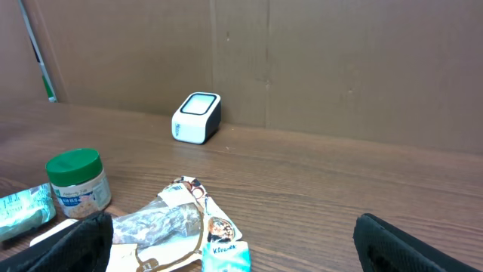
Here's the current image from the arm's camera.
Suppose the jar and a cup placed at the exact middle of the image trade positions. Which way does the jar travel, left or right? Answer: right
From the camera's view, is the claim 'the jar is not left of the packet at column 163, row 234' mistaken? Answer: yes
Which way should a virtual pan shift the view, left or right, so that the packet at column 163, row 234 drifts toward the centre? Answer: left
